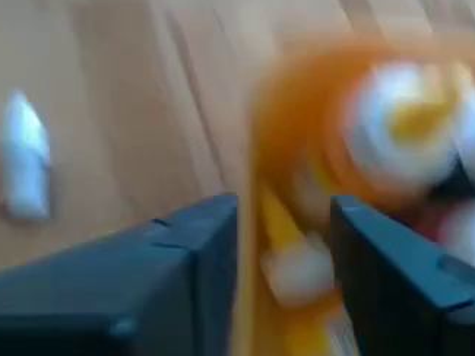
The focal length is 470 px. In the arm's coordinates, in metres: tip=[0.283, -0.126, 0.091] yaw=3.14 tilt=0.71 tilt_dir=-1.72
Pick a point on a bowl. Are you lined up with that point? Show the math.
Bowl: pixel (266, 101)
Spot straight below the gripper: (242, 251)
Offset right in the picture ≈ 0.001 m
Offset up in the picture ≈ 0.042 m
Picture right, in the arm's axes = (cos(yaw), sin(yaw)) = (cos(3.14), sin(3.14)) = (-1.000, 0.002)
Picture up, in the arm's axes = (-sin(yaw), cos(yaw)) = (-0.002, -1.000)
Move = offset right * picture right + offset up * picture up = 0.001 * (-1.000, 0.002) + 0.042 * (-0.002, -1.000) = (-0.001, -0.042) m
Target = tip + move = (0.283, -0.126) + (-0.001, -0.042) = (0.282, -0.168) m
Length of the move = sqrt((-0.001)^2 + (-0.042)^2) = 0.042 m
Lined up (within 0.02 m)? 0.042 >= 0.02, so no
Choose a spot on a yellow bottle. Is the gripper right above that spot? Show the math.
Yellow bottle: pixel (284, 251)
Spot straight below the gripper: (242, 251)
Offset right in the picture ≈ 0.012 m
Offset up in the picture ≈ -0.004 m
Picture right, in the arm's axes = (cos(yaw), sin(yaw)) = (cos(3.14), sin(3.14)) = (-1.000, 0.002)
Picture up, in the arm's axes = (-sin(yaw), cos(yaw)) = (-0.002, -1.000)
Move = offset right * picture right + offset up * picture up = 0.012 * (-1.000, 0.002) + (-0.004) * (-0.002, -1.000) = (-0.012, 0.004) m
Target = tip + move = (0.283, -0.126) + (-0.012, 0.004) = (0.271, -0.122) m
Length of the move = sqrt((-0.012)^2 + 0.004^2) = 0.013 m
Lined up (within 0.02 m)? 0.013 < 0.02, so yes
